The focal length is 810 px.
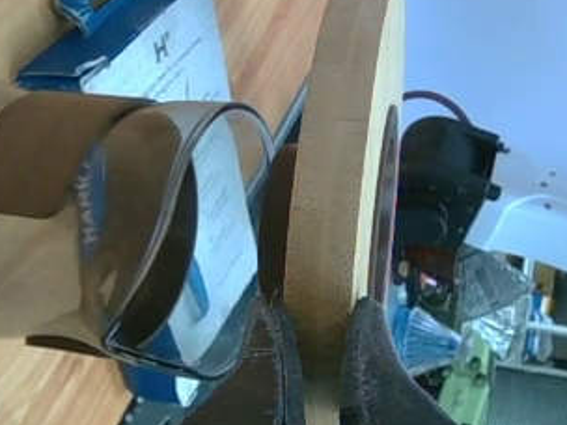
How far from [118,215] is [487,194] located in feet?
1.305

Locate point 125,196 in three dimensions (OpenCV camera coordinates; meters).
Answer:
(-0.035, -0.004, 0.184)

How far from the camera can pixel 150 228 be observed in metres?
0.180

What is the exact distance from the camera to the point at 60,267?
0.606ft

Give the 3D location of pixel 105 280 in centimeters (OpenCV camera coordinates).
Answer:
(-3.9, 1.5, 18.1)

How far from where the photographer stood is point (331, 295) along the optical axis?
128mm

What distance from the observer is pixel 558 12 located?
0.798m

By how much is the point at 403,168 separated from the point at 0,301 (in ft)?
1.246

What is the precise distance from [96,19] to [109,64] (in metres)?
0.028

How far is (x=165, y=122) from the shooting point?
0.641ft

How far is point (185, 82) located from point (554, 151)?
25.36 inches

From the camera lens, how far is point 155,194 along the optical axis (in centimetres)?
18.2

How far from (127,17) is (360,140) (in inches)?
9.37

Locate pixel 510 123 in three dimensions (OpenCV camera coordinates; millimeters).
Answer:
(259, -101, 908)

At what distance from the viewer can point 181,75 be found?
0.377 meters

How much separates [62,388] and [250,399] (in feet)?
0.992

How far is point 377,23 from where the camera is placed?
0.145 m

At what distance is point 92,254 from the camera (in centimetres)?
18.2
